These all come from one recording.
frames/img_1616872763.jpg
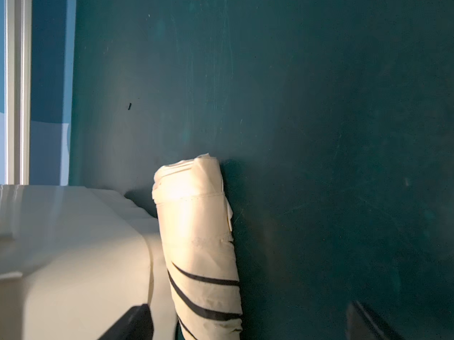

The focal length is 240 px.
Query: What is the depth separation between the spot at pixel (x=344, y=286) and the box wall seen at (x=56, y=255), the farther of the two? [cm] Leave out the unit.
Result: 2.9
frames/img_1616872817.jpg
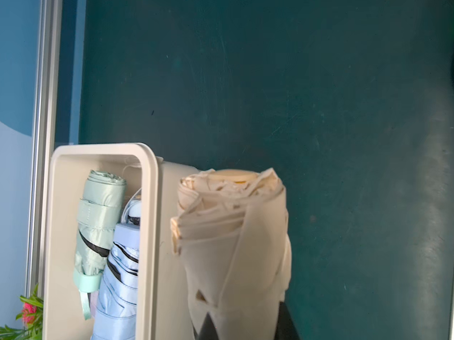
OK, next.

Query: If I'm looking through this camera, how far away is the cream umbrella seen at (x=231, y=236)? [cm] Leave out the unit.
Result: 6.6
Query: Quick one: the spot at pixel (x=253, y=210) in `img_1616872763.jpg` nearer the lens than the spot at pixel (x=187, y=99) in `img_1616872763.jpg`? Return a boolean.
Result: True
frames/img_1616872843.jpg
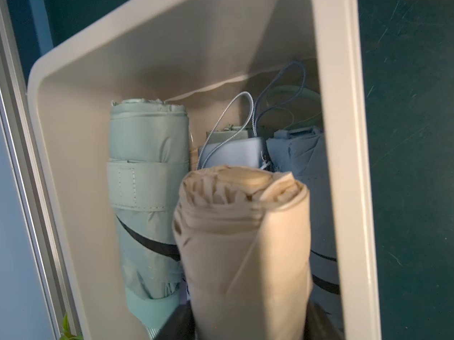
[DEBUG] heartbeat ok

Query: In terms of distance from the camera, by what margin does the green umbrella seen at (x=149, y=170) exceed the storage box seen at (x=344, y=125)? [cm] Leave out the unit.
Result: 7.7
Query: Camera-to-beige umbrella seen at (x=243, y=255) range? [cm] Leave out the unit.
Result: 7.0
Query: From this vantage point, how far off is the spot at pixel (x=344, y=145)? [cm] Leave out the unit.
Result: 8.4
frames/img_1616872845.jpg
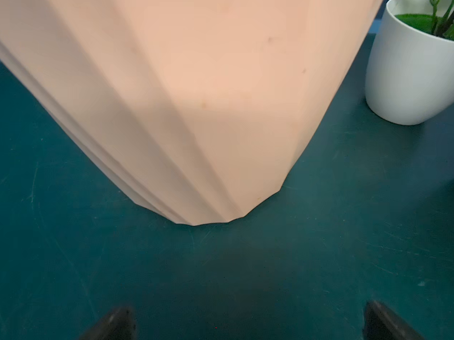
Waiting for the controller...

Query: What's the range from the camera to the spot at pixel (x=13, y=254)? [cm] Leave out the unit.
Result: 16.5
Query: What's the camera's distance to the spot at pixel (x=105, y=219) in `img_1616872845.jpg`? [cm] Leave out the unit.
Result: 17.7
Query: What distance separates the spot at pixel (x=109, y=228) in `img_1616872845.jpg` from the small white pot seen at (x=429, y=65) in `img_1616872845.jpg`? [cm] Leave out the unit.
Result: 26.0
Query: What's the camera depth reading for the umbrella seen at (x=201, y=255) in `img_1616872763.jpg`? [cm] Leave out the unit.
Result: 16.0
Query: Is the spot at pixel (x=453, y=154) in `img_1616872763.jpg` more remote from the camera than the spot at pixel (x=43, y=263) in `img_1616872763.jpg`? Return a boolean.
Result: False
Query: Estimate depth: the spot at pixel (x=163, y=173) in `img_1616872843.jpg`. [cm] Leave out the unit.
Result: 16.1
